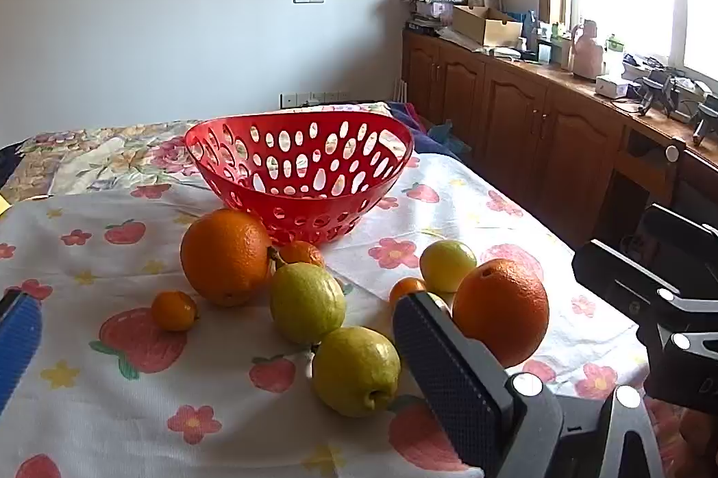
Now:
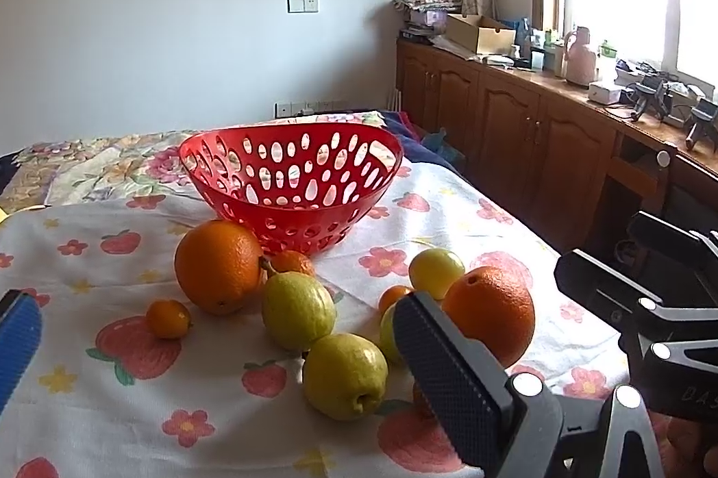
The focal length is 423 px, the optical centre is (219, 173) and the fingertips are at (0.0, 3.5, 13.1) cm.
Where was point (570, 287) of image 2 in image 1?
[589, 278]
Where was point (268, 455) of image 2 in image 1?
[276, 453]
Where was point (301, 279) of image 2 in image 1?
[310, 270]
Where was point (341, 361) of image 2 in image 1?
[352, 355]
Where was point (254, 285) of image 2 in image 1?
[262, 277]
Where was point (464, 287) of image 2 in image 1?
[478, 280]
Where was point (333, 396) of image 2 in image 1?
[344, 392]
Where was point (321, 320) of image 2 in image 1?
[331, 313]
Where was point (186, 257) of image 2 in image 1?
[192, 247]
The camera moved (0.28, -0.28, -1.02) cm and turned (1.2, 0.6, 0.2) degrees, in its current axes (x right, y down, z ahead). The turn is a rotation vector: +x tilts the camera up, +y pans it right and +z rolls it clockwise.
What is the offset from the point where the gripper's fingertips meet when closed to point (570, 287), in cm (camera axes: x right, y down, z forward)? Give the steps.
In image 1: (589, 278)
Lens distortion: too large to triangulate
Depth ~ 11.5 cm
Right of the camera ~ 13.4 cm
Down from the camera ~ 4.4 cm
From the fingertips = (right, down, depth) - fingertips = (13.4, 4.4, 11.5) - (0.0, 3.5, 13.1) = (13.4, 0.9, -1.6) cm
Would the fingertips close on that exact spot? no
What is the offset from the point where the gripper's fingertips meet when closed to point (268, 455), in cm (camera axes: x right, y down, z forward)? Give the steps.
In image 1: (276, 453)
Lens distortion: too large to triangulate
Depth ~ 23.4 cm
Right of the camera ~ 3.3 cm
Down from the camera ~ 18.8 cm
From the fingertips = (right, down, depth) - fingertips = (3.3, 18.8, 23.4) - (0.0, 3.5, 13.1) = (3.3, 15.3, 10.3) cm
Would the fingertips close on that exact spot? no
